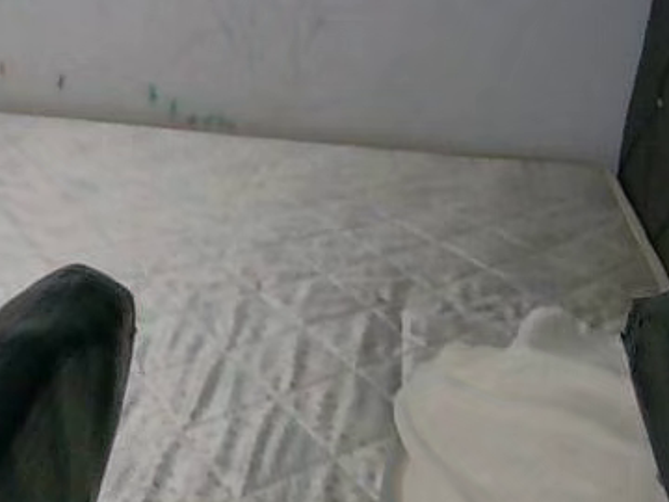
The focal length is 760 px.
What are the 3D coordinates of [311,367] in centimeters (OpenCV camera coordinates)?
(-2.4, 11.9, 76.4)

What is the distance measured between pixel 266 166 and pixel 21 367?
47.34 inches

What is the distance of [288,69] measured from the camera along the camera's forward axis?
134.8 cm

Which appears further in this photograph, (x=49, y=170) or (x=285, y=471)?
(x=49, y=170)

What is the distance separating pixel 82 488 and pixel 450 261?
0.92 m

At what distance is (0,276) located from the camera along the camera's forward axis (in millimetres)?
899

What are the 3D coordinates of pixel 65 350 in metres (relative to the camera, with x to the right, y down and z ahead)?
(-0.027, 0.010, 0.075)

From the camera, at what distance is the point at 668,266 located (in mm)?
952

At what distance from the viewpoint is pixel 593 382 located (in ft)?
1.63

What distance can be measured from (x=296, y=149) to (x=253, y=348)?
1.985ft

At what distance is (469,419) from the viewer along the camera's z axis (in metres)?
0.51

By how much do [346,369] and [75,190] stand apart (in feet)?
1.93

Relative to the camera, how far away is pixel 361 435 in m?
0.68

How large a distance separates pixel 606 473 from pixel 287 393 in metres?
0.37

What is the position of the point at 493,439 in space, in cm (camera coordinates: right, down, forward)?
(10.1, 12.0, 47.5)

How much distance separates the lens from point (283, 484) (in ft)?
2.03

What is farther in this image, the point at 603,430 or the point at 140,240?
the point at 140,240

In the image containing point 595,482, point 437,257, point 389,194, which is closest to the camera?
point 595,482

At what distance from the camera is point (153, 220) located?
3.456ft

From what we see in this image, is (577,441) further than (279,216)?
No

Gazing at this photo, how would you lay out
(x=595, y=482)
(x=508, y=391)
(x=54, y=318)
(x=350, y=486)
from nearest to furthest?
1. (x=54, y=318)
2. (x=595, y=482)
3. (x=508, y=391)
4. (x=350, y=486)

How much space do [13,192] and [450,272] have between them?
2.173ft

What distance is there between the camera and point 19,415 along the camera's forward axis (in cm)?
6.5
